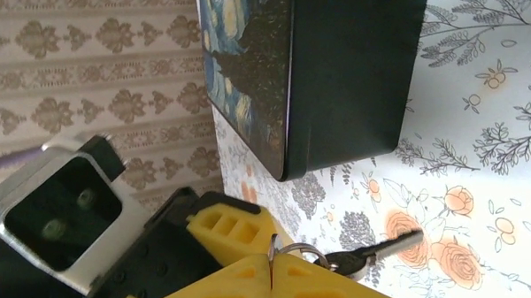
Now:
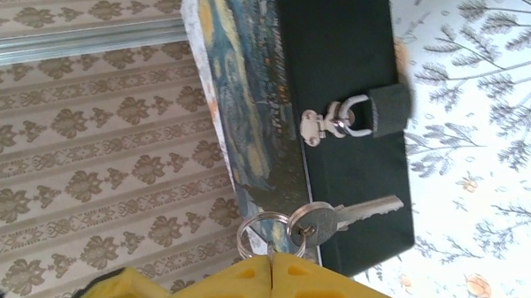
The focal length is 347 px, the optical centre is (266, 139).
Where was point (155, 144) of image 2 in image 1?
[126, 8]
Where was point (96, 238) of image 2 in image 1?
[50, 100]
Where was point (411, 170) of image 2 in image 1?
[421, 56]
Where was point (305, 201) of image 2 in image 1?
[284, 63]
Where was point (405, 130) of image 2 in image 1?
[430, 0]
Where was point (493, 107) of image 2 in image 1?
out of view
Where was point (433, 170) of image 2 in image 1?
[450, 57]
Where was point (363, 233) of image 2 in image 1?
[343, 121]
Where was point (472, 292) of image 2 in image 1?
[449, 206]
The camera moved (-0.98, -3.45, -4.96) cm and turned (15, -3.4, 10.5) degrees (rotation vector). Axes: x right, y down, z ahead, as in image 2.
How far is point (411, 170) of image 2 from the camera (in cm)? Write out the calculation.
Match in image 1: (421, 56)
Lens distortion: small
Corrected for the turn = (421, 56) rotated by (-15, 3.4, -10.5) degrees = (430, 119)
Shift in y = 119 - 170 = -51 px
Pixels from centre = 119 - 139 = -20 px
Depth = (focal length × move down - pixels from centre × move ahead) / shift = (347 × (-3.45) - (-20) × (-4.96)) / (-51) = (-1197.15 - 99.2) / (-51) = -1296.35 / (-51) = 25.4 cm
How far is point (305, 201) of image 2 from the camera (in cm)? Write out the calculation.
Match in image 1: (284, 63)
Lens distortion: small
Corrected for the turn = (284, 63) rotated by (-15, 3.4, -10.5) degrees = (298, 151)
Shift in y = 151 - 201 = -50 px
Pixels from centre = 151 - 139 = 12 px
Depth = (focal length × move down - pixels from centre × move ahead) / shift = (347 × (-3.45) - 12 × (-4.96)) / (-50) = (-1197.15 - (-59.52)) / (-50) = -1137.63 / (-50) = 22.8 cm
